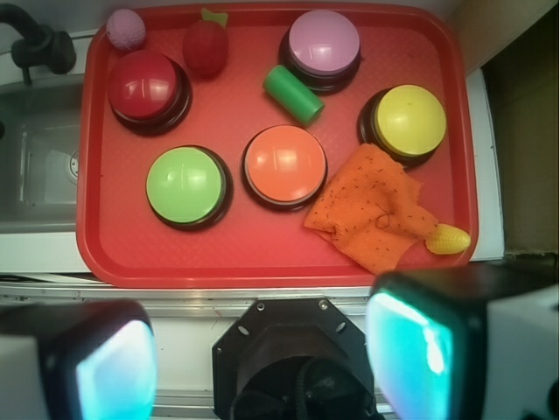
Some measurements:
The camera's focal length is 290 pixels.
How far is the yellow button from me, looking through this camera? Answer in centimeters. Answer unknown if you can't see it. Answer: 27.1 cm.
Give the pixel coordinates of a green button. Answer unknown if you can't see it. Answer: 185,185
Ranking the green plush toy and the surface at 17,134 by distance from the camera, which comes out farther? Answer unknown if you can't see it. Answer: unknown
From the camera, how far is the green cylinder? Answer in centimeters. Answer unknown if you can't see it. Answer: 28.3 cm.
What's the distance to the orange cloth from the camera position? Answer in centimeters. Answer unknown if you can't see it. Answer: 28.3 cm.
